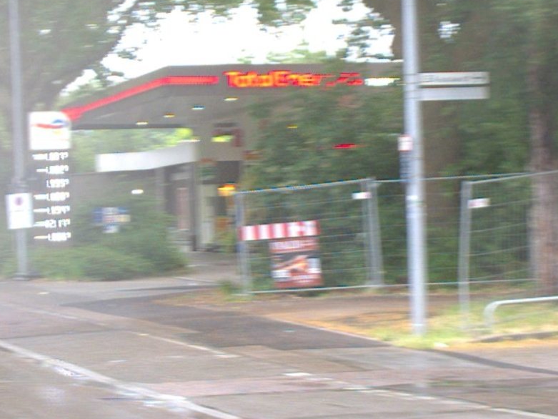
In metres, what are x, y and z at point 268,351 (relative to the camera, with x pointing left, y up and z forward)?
(0.13, -1.76, 30.47)

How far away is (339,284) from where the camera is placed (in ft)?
140

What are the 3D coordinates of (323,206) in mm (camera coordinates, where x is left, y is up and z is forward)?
(-791, 51, 43728)

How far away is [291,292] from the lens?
44114 mm

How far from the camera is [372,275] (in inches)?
1705

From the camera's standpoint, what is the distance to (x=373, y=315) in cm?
3656

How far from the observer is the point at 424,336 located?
3152cm

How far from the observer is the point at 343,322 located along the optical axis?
3571 centimetres

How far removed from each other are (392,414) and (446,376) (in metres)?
5.08

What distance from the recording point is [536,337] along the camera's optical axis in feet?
100

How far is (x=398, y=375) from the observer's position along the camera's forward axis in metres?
26.5

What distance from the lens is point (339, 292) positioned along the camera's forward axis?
42.9 metres

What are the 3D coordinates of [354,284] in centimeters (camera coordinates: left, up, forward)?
(-132, -131, 4326)
